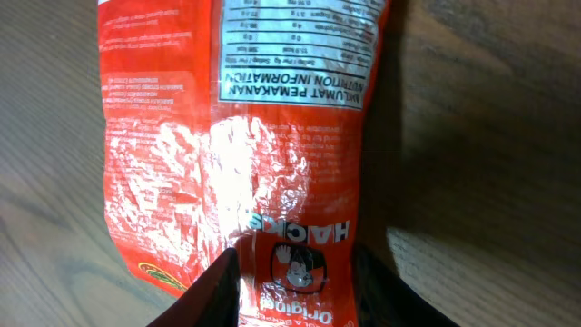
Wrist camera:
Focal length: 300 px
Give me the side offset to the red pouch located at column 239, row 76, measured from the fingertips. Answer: left 1.3 centimeters
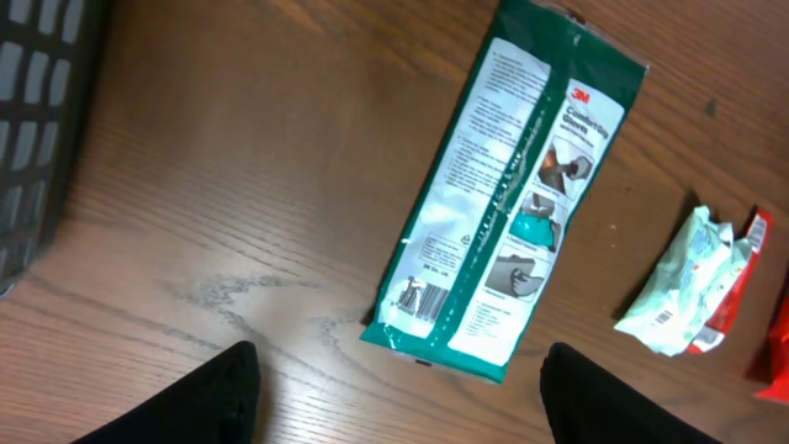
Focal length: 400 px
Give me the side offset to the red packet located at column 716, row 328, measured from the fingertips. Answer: right 30.4 centimeters
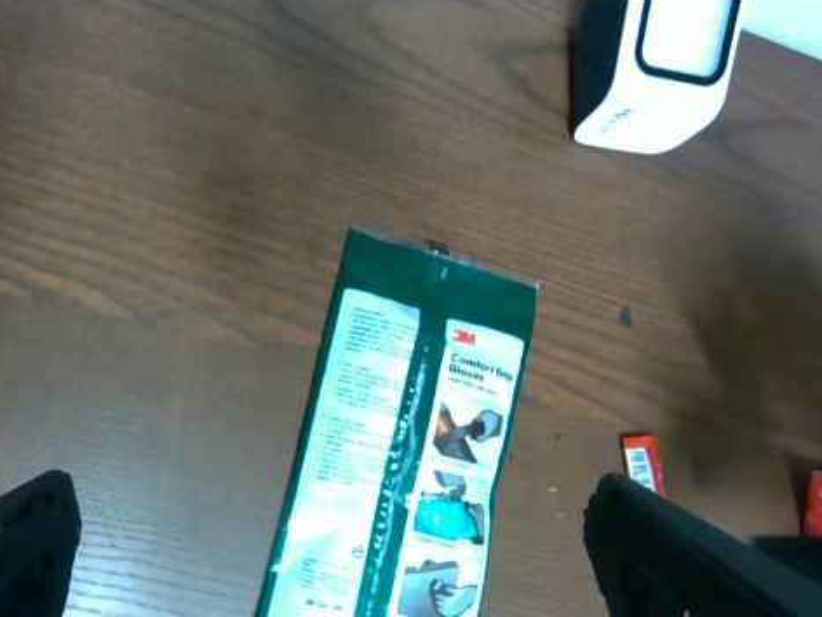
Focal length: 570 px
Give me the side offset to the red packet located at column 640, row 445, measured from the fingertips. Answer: right 22.2 centimeters
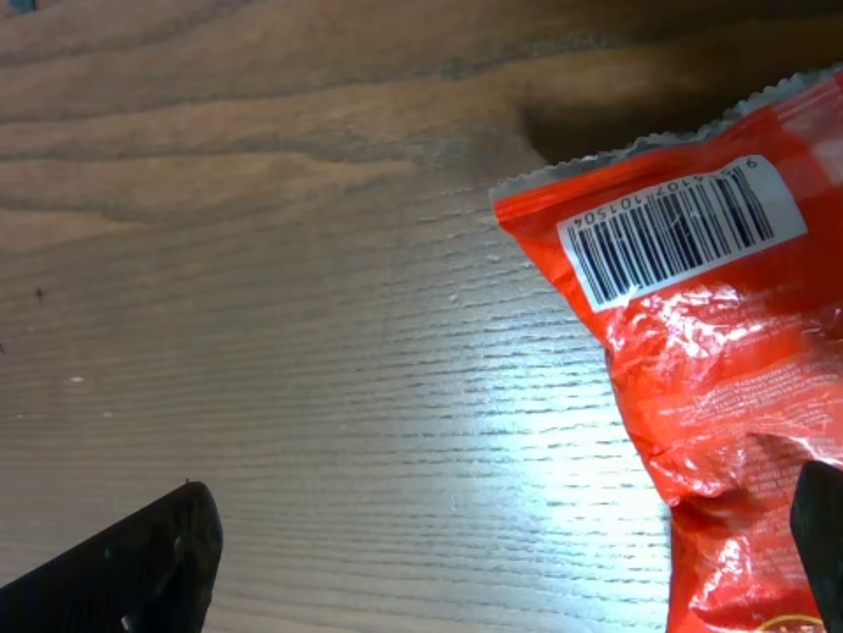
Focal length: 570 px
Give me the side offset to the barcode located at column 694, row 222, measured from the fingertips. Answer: right 4.0 centimeters
